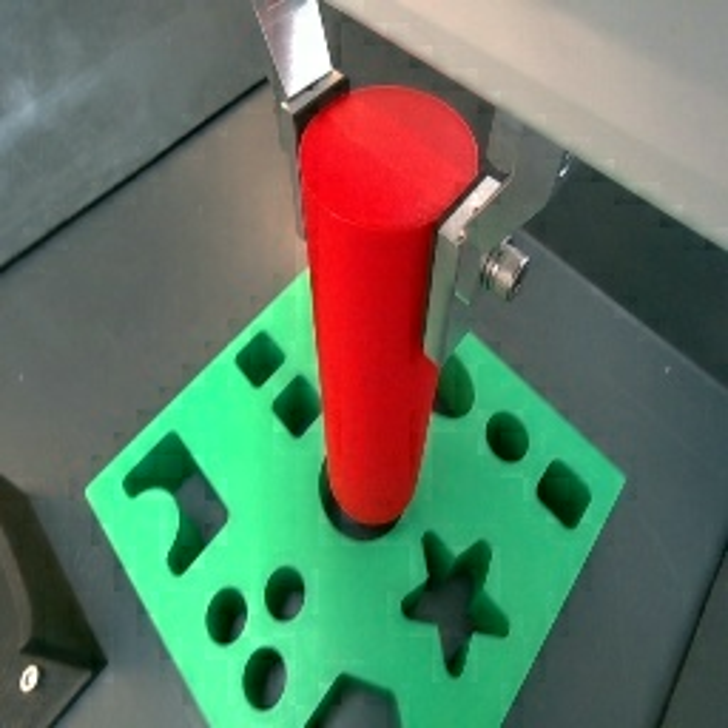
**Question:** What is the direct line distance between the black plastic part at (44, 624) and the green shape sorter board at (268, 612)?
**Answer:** 0.115 metres or so.

